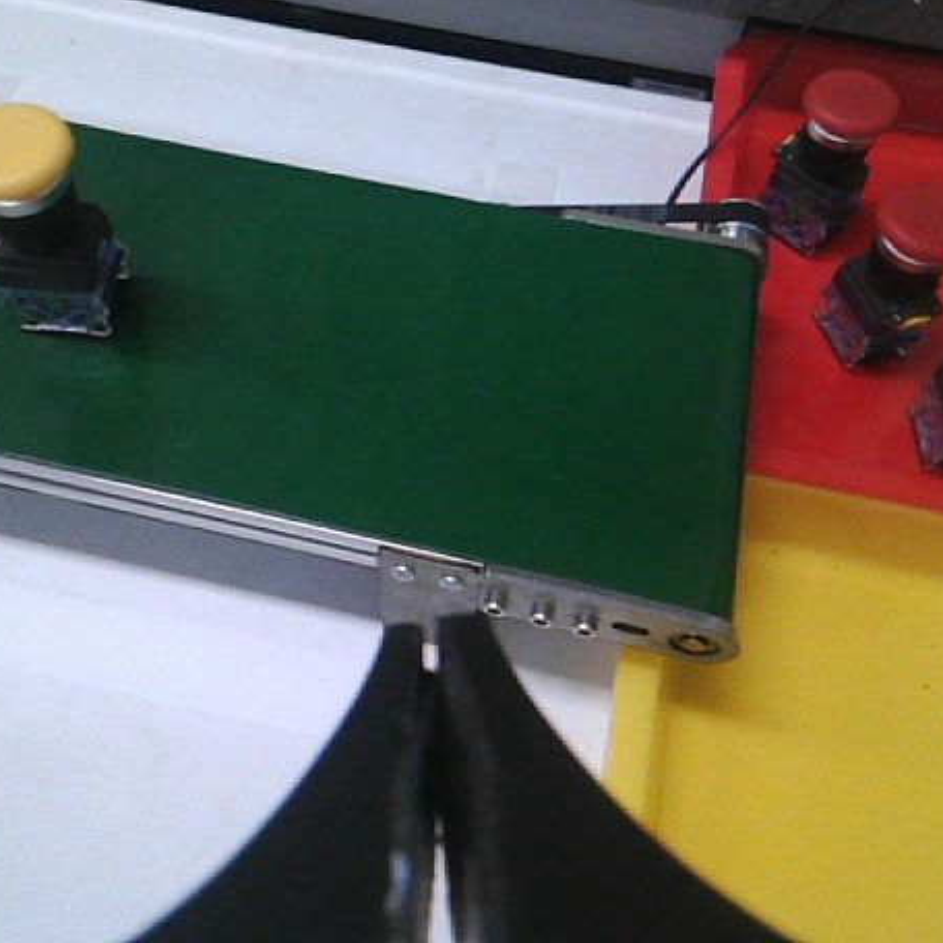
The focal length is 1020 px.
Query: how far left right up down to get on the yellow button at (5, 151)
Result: 12.8 cm to the left and 4.0 cm up
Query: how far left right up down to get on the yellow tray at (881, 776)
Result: 14.9 cm to the right and 16.3 cm down
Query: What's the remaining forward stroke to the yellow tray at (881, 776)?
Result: 18.7 cm
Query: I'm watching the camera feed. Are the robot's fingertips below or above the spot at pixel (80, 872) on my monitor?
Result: Above
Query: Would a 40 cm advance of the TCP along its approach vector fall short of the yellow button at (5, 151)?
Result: No
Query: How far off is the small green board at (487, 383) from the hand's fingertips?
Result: 23.9 cm
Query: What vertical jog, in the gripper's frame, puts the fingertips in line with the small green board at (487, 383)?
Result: 4.0 cm down
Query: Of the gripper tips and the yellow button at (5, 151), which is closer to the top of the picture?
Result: The yellow button at (5, 151)
